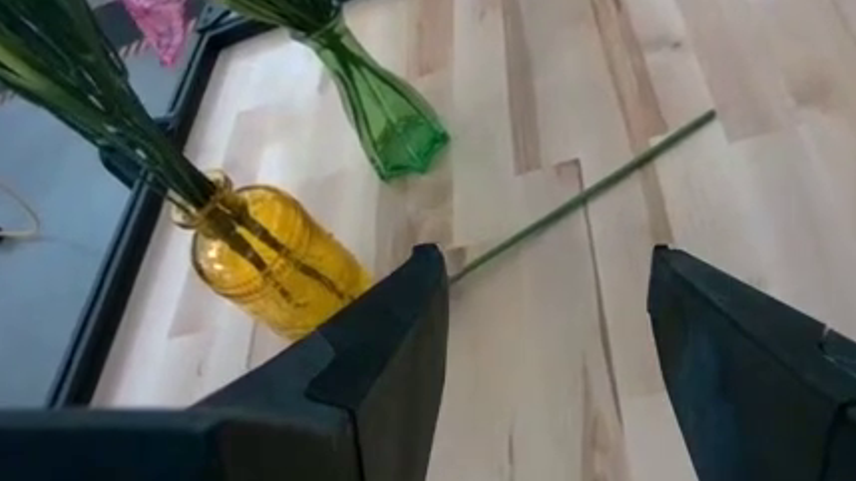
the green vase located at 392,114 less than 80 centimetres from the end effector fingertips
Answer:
yes
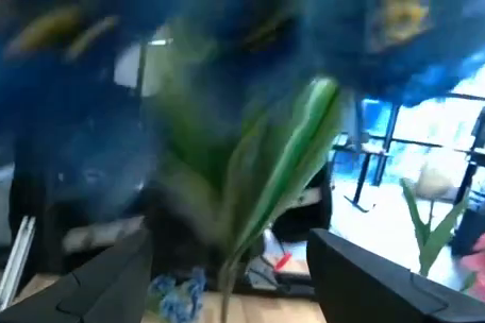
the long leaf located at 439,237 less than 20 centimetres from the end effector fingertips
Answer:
no
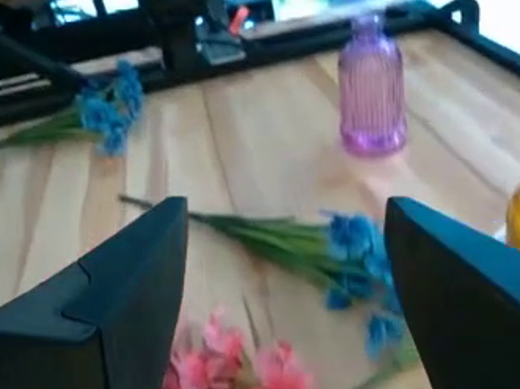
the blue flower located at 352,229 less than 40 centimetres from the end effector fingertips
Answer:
yes
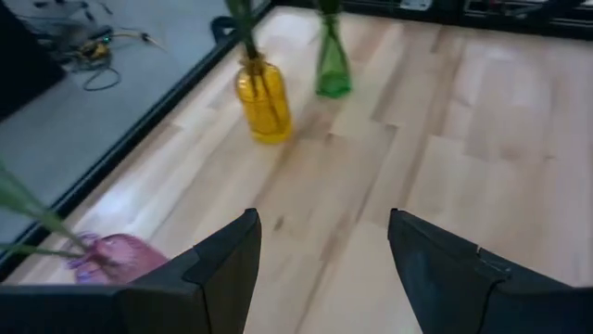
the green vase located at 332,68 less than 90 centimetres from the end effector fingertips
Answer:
yes
